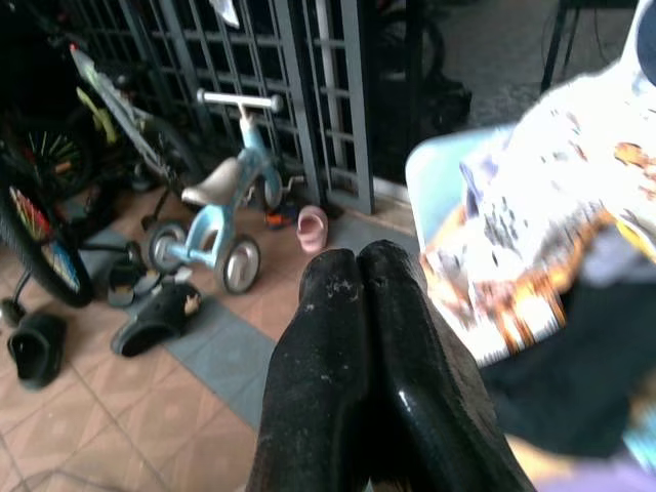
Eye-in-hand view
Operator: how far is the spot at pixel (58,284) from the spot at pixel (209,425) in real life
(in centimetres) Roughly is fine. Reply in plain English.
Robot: The real-world distance between the spot at pixel (209,425) and the spot at pixel (58,284) is approximately 51 centimetres.
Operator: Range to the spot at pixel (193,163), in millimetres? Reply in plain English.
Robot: The spot at pixel (193,163) is at a depth of 1168 millimetres.
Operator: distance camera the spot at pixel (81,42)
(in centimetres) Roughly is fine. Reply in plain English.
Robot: The distance between the lens and the spot at pixel (81,42) is 122 centimetres.
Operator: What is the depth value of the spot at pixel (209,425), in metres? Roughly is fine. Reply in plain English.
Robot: Measured from the camera, the spot at pixel (209,425) is 0.87 metres away.
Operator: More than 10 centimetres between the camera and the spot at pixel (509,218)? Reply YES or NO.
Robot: YES
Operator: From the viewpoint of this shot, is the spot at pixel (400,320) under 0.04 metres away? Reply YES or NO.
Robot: NO
